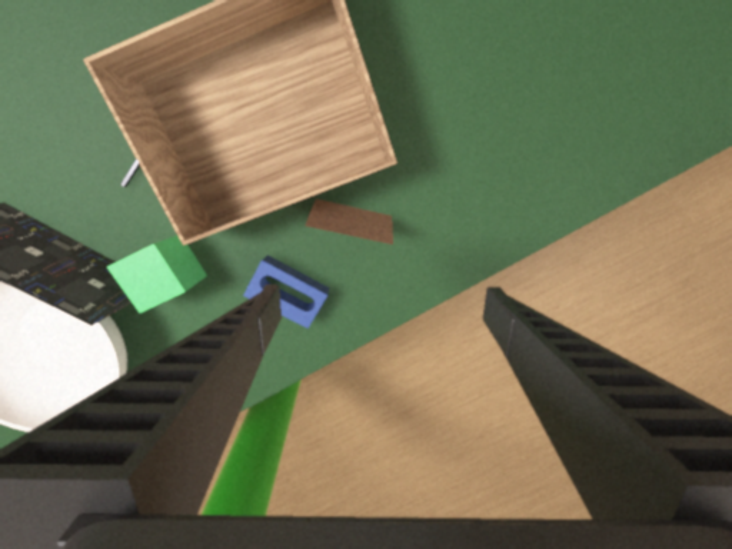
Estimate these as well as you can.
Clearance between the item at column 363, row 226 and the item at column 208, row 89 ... 6 mm
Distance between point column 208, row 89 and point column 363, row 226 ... 175 mm
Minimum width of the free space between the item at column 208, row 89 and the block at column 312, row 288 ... 39 mm
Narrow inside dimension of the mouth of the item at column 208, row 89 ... 131 mm
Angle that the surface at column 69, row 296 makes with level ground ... 77°
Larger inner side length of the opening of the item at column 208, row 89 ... 172 mm
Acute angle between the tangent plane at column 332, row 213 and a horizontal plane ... 73°
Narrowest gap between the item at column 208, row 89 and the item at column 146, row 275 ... 30 mm
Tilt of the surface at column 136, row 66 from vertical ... 0°
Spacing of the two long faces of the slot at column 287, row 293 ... 16 mm
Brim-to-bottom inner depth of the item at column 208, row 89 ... 60 mm
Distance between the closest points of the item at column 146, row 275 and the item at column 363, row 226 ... 122 mm
